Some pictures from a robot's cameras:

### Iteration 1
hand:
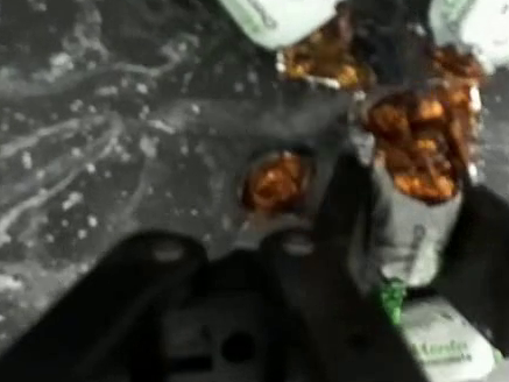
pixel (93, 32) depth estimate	15.4 centimeters
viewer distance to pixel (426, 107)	14.2 centimeters
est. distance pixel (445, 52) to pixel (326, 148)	3.7 centimeters

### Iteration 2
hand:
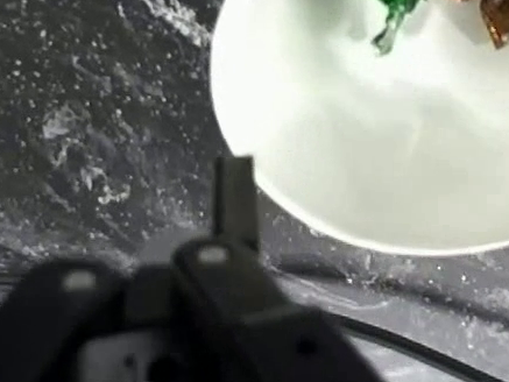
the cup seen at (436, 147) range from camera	21.8 centimeters
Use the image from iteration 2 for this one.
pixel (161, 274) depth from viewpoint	12.7 centimeters
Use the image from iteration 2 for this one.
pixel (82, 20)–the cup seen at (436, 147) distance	13.7 centimeters
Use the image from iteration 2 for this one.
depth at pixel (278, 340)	9.9 centimeters
